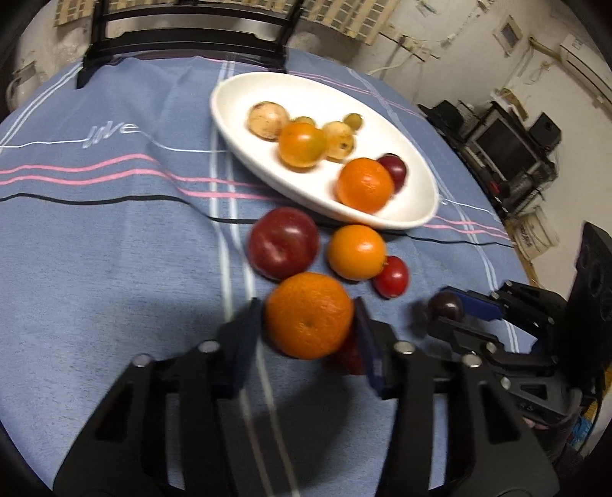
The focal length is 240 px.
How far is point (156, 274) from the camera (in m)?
0.110
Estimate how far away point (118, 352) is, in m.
0.080
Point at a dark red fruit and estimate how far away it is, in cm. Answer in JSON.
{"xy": [283, 240], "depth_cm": 11.8}
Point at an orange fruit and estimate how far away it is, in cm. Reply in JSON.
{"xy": [309, 309], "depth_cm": 10.1}
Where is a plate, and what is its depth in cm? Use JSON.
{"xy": [234, 95], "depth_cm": 19.8}
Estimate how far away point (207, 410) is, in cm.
4.8
